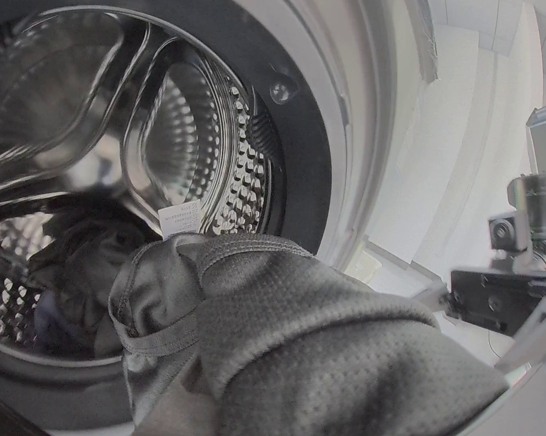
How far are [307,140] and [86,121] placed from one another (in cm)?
28.7

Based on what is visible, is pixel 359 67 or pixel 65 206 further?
pixel 65 206

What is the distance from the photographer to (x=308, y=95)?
85 millimetres

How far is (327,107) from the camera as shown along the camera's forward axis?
93 millimetres

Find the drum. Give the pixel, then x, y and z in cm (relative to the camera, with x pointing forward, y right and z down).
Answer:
(79,124), at (18.8, -25.0, -12.2)

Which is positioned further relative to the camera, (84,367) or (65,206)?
(65,206)

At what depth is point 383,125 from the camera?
0.501 ft

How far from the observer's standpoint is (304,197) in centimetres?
15.7

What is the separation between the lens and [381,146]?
6.66 inches

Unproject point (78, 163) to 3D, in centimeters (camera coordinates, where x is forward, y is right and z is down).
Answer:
(21.0, -26.9, -7.4)

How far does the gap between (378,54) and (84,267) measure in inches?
12.84

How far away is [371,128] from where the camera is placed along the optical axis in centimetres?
14.6

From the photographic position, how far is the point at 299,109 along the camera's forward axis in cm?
9.7

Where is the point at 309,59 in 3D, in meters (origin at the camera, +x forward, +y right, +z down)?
(0.070, 0.016, -0.063)

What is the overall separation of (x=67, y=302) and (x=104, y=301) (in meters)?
0.072

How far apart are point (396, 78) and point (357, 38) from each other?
0.215 feet

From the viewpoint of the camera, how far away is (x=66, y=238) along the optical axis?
21.0cm

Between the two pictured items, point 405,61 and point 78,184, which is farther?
point 78,184

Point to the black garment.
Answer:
(296, 348)
